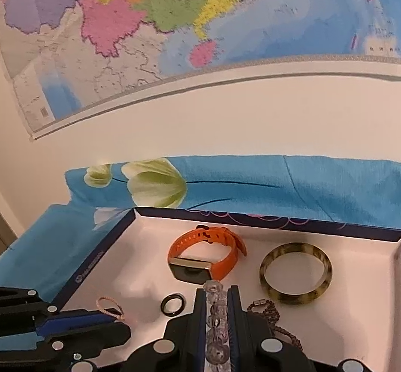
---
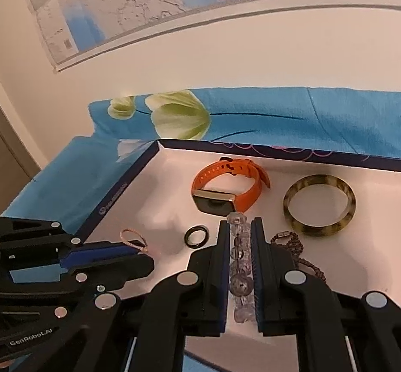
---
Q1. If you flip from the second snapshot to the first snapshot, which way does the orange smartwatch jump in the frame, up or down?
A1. down

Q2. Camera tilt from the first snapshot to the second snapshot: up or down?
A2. down

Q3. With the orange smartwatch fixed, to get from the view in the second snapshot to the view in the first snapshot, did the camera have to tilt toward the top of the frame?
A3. yes

